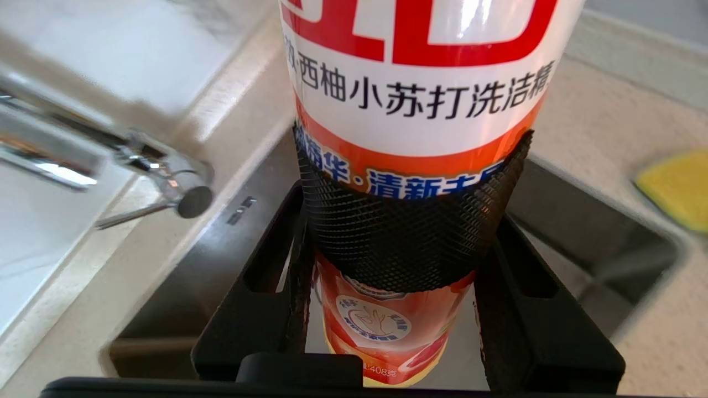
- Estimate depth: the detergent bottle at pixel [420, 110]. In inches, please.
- 2.3 in
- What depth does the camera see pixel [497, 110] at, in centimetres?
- 6.1 cm
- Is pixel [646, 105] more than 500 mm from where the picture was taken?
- No
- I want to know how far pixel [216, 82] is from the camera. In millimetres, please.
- 476 mm
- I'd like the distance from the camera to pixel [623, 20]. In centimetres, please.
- 30.2 cm
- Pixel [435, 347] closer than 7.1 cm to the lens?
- No
